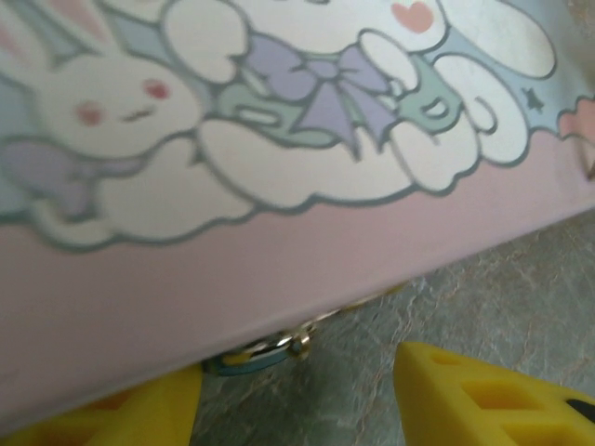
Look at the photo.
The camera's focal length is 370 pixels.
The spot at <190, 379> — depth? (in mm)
roughly 85 mm
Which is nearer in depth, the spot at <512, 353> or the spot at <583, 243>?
the spot at <512, 353>
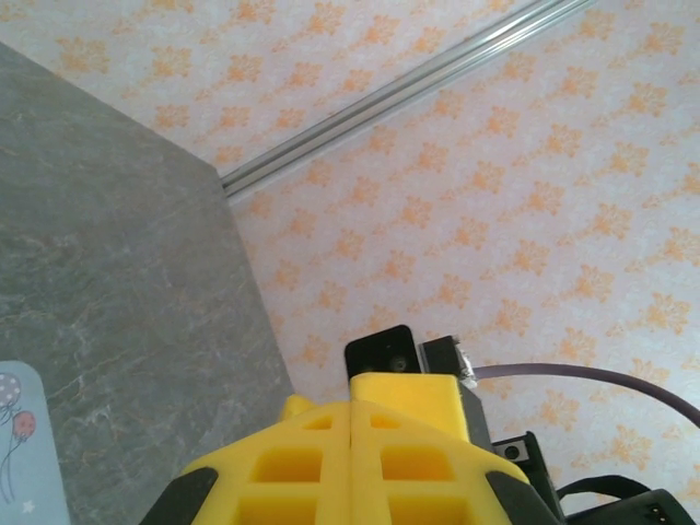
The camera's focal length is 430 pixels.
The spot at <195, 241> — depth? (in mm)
roughly 585 mm
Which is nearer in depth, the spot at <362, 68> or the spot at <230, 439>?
the spot at <230, 439>
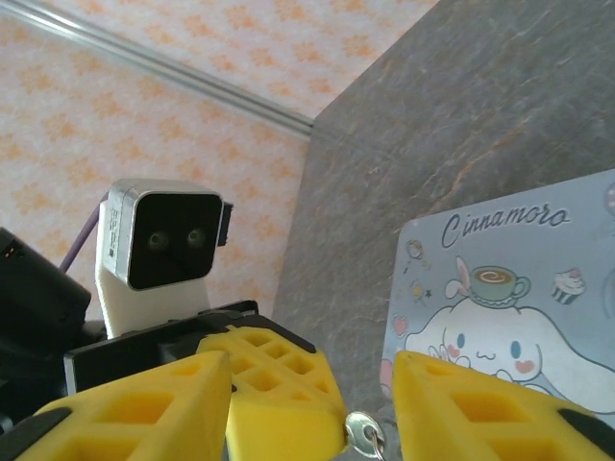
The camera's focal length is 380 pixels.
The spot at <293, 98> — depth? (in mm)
roughly 809 mm
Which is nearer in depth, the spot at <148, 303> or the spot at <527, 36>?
the spot at <148, 303>
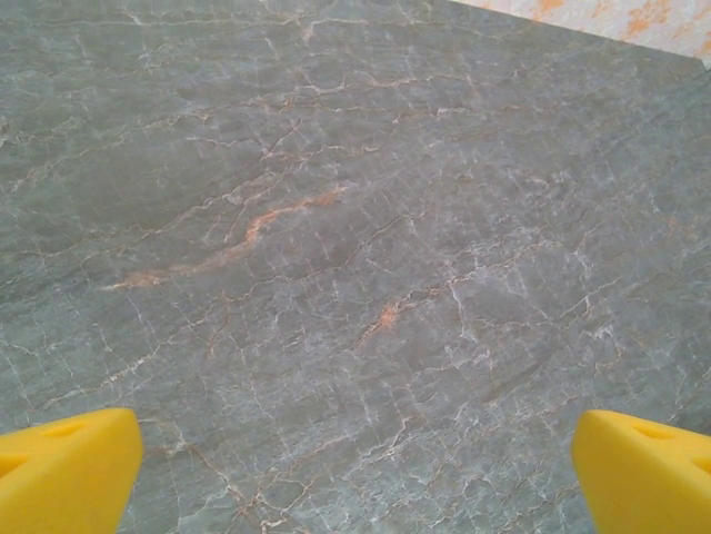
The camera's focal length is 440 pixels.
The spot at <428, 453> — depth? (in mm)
roughly 292 mm
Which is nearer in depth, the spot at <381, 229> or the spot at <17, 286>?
the spot at <17, 286>
